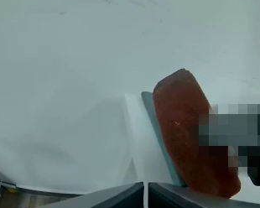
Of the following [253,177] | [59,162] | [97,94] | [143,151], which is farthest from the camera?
[59,162]

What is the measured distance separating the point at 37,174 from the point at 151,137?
2.009 feet

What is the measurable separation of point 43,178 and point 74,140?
1.126 feet

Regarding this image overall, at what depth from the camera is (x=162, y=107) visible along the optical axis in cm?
13.1

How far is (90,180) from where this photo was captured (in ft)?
1.751

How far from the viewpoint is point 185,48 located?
0.291m

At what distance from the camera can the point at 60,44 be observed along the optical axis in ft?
0.849

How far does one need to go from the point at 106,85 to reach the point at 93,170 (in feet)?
1.246

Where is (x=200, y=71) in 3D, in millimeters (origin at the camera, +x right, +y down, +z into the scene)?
(196, -97, 324)

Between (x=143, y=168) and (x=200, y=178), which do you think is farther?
(x=143, y=168)

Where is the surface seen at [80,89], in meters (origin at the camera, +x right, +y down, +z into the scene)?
(-0.125, -0.038, 0.315)

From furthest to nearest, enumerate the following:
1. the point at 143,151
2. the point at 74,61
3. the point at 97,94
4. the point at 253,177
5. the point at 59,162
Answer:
the point at 59,162 > the point at 97,94 > the point at 74,61 > the point at 143,151 > the point at 253,177

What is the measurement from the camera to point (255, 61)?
31.8 cm

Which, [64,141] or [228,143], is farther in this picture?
[64,141]

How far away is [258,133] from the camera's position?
65 mm

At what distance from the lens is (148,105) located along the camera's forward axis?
0.860ft

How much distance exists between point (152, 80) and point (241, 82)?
0.336 metres

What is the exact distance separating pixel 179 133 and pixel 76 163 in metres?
0.469

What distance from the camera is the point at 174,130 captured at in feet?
0.393

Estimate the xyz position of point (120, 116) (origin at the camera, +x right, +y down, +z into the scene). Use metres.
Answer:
(-0.028, 0.035, 0.365)

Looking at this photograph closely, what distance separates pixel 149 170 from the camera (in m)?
0.143

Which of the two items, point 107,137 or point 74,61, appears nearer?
point 74,61

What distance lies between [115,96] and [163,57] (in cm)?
15.5
